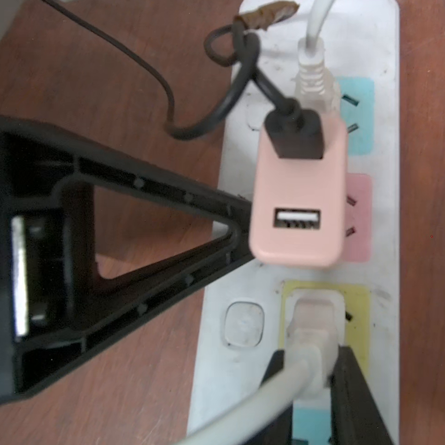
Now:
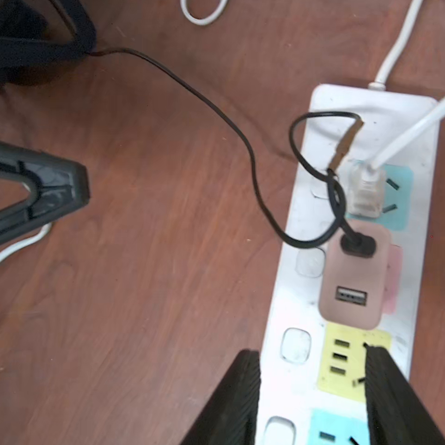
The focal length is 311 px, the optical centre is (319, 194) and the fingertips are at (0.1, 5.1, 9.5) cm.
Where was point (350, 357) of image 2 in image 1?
[317, 325]
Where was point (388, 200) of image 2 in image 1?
[348, 118]
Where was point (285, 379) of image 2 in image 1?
[232, 375]
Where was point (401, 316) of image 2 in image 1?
[379, 261]
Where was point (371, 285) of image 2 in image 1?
[325, 200]
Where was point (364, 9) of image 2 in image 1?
out of view
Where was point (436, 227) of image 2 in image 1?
[412, 157]
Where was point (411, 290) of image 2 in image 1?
[387, 228]
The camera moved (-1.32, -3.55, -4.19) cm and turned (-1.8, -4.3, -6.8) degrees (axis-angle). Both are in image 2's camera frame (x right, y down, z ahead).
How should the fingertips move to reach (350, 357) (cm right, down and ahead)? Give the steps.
In image 1: (317, 325)
Lens distortion: small, but non-square pixels can throw off triangulation
Depth ~ 16.2 cm
Right of the camera ~ 1.6 cm
Down from the camera ~ 7.9 cm
Offset = (right, down, depth) - fingertips = (1.6, 7.9, 16.2) - (0.1, 5.1, 9.5) = (1.5, 2.8, 6.7) cm
Is that point where the fingertips would close? no
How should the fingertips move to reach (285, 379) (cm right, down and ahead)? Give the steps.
In image 1: (232, 375)
Lens distortion: small
Without the rotation = (232, 375) rotated by (1.8, 4.3, 6.8) degrees = (239, 349)
Disparity in x = 239 - 285 = -46 px
Pixels from centre = 239 - 319 = -80 px
Depth = (focal length * move right - pixels from centre * move ahead) / disparity = (311 * (-1.32) - (-80) * (-4.19)) / (-46) = (-410.52 - 335.2) / (-46) = -745.72 / (-46) = 16.2 cm
Right of the camera ~ -1.8 cm
Down from the camera ~ 9.0 cm
Offset = (right, down, depth) - fingertips = (-1.8, 9.0, 16.2) - (0.1, 5.1, 9.5) = (-1.9, 3.9, 6.7) cm
Is that point where the fingertips would close? no
